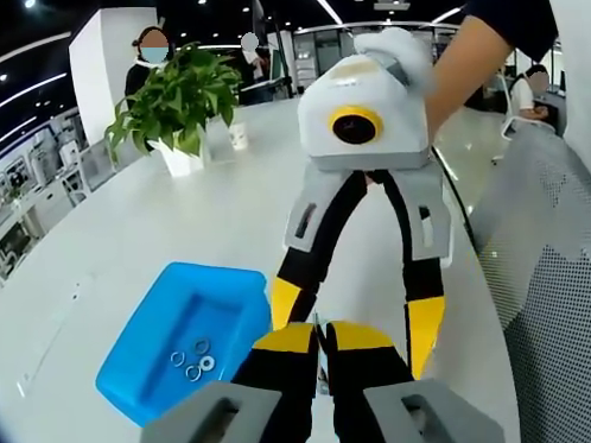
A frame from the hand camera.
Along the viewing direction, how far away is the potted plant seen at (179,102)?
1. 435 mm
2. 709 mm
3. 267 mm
1
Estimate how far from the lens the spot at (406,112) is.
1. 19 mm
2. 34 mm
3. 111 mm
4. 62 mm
3
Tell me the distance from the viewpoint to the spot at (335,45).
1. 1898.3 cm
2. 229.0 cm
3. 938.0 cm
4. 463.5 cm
4
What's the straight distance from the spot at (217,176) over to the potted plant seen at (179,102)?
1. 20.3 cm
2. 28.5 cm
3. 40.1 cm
1
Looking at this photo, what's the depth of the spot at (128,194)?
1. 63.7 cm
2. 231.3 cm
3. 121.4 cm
1
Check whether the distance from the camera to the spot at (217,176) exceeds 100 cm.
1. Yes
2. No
2
